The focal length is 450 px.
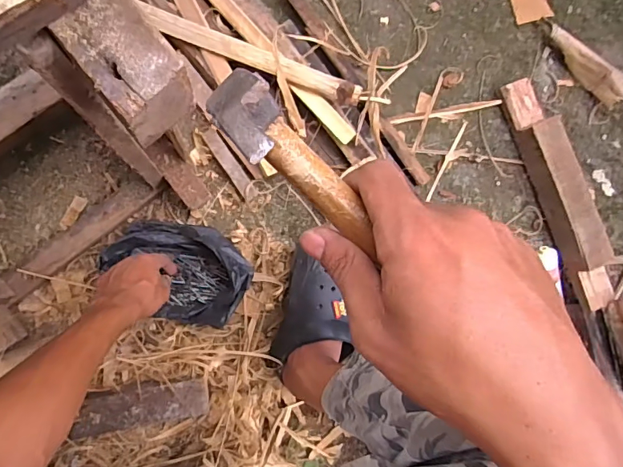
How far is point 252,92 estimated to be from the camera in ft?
0.589

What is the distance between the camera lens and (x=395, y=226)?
182 millimetres

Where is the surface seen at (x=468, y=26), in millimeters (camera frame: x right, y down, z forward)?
(260, -345, 786)

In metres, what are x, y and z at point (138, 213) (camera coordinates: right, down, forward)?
(-0.262, -0.030, 0.660)

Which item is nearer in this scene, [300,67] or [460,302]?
[460,302]

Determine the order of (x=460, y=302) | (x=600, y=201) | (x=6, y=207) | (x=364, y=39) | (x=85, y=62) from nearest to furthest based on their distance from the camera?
(x=460, y=302), (x=85, y=62), (x=6, y=207), (x=364, y=39), (x=600, y=201)

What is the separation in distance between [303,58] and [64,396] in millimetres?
547

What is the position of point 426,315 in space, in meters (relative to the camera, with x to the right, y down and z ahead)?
(0.042, 0.030, 0.169)

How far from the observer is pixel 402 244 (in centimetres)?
17.7

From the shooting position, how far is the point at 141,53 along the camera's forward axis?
0.210 metres

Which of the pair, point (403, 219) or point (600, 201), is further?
point (600, 201)

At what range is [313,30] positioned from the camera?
27.26 inches

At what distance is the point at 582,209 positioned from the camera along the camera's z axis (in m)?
0.750

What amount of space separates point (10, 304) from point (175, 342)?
0.236m

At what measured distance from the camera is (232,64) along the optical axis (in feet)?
2.150

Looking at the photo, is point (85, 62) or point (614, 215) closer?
point (85, 62)

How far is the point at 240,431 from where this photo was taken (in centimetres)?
67.4

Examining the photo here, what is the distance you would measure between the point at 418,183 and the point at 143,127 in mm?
558

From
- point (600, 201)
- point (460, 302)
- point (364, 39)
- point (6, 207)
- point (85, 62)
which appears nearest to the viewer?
point (460, 302)

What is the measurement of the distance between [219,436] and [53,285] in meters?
0.336

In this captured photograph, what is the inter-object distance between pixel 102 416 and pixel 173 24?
1.916 ft

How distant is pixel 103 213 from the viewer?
627 mm

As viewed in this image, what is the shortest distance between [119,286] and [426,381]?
1.442 ft
